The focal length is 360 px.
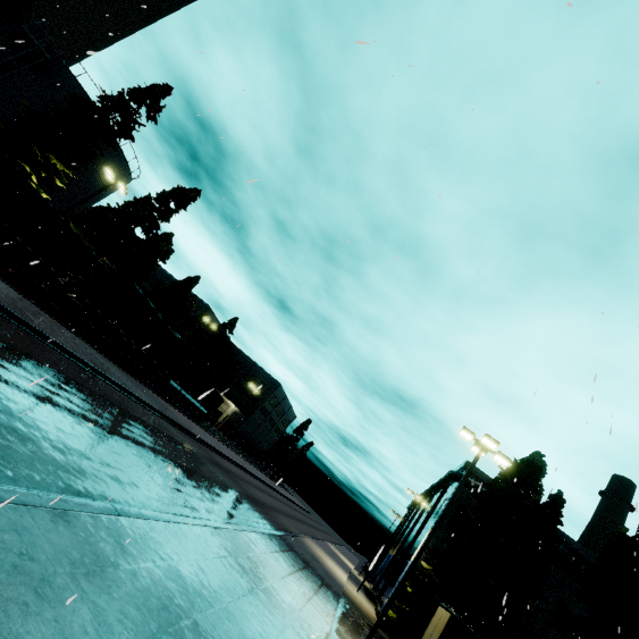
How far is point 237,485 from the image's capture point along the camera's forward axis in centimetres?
3006

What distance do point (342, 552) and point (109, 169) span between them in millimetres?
67578

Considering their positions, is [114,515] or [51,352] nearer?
[114,515]

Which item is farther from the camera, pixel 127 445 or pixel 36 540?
pixel 127 445

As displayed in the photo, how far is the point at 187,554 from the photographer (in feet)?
29.8

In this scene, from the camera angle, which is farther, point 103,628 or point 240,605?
point 240,605

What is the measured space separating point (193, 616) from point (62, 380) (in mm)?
10924

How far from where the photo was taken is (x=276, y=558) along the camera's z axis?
1679 cm

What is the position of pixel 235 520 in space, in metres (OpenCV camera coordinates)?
(-4.06, 9.82, 18.23)

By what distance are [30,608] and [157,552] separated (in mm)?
3998

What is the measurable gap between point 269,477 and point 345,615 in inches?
2381

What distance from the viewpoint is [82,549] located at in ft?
19.3

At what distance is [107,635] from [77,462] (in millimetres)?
5464

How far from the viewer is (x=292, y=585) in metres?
15.1

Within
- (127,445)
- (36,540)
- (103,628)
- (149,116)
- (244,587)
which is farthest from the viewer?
(149,116)

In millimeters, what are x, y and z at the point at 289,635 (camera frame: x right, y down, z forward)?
(-768, 8506, 10072)

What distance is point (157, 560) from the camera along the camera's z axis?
758 cm

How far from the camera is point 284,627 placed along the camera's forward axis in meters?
10.2

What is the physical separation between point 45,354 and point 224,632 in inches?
524

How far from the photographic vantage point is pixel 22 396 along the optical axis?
9.87m

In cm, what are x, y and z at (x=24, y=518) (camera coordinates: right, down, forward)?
(-418, 282, 543)

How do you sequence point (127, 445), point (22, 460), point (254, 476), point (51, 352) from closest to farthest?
point (22, 460)
point (127, 445)
point (51, 352)
point (254, 476)

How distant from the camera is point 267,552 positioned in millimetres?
16444
